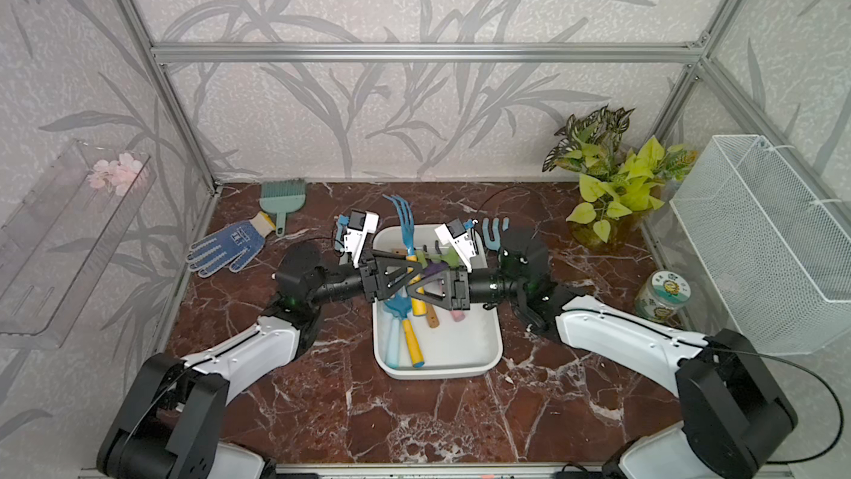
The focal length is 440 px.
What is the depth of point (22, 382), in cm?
66.9
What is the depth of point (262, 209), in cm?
116.6
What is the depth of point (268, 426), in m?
0.829
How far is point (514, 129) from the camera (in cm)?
115.0
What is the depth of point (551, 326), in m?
0.631
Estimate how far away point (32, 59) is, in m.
0.684
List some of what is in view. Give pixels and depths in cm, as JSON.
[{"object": "white wire mesh basket", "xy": [782, 297], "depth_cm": 94.4}, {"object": "pink artificial flowers", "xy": [124, 175], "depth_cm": 76.9}, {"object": "blue dotted work glove", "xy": [241, 241], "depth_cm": 109.9}, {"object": "potted green plant", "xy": [620, 183], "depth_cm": 90.2}]
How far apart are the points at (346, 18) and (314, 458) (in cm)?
86.0
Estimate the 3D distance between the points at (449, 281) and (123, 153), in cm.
59.8
